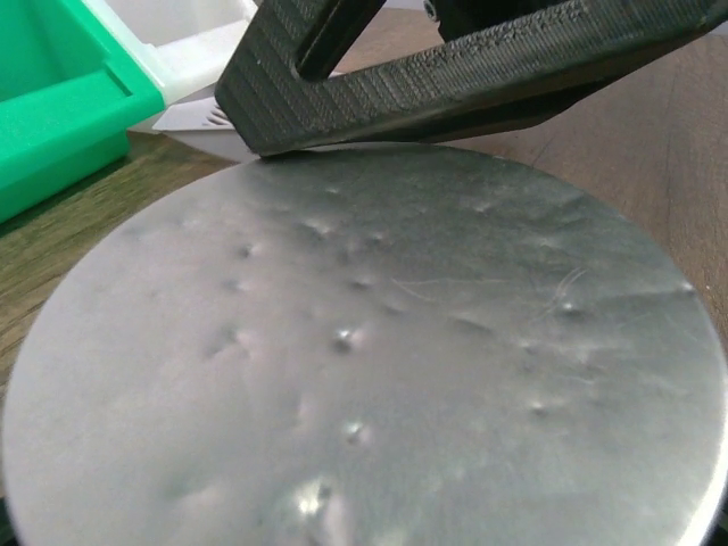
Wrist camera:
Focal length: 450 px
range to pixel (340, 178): 8.1cm.
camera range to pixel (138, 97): 21.5cm.
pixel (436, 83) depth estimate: 7.8cm.
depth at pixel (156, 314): 6.1cm.
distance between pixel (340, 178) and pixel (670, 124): 25.8cm.
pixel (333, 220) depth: 7.3cm.
